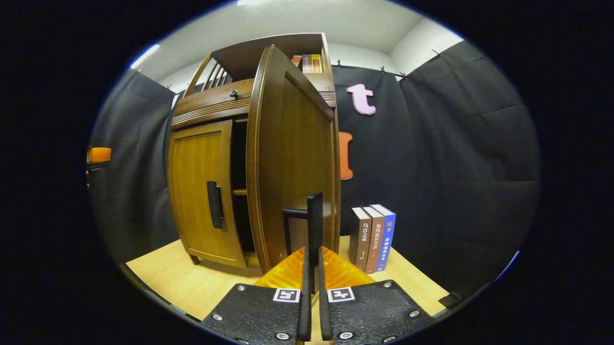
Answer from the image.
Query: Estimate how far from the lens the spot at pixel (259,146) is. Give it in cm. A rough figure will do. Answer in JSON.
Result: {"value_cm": 14}
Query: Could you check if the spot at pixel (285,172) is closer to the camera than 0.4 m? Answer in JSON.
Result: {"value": true}
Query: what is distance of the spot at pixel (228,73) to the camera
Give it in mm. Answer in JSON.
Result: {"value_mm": 689}
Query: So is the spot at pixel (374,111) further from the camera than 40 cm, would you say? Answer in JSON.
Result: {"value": true}
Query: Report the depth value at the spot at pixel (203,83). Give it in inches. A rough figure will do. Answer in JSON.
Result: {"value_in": 32}
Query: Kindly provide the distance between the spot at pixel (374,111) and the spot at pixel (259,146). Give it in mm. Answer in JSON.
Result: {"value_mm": 1051}
